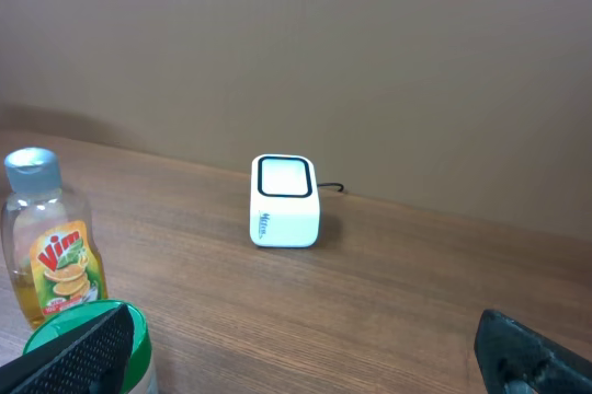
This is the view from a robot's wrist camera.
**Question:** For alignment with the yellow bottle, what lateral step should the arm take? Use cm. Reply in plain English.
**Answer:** Close to 19 cm to the left.

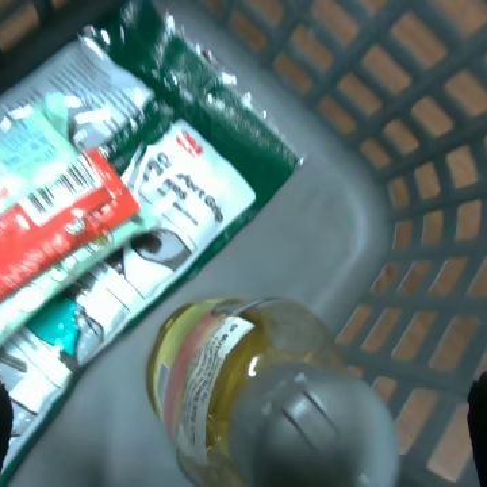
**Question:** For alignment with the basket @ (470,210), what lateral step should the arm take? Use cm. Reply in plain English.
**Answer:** Close to 11 cm to the right.

